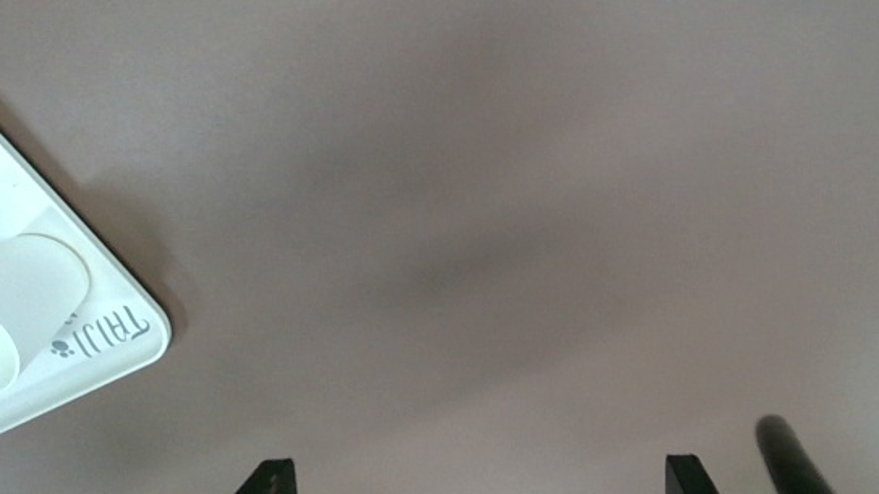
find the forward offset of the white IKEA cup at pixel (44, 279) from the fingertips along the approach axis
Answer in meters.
Approximately 0.23 m
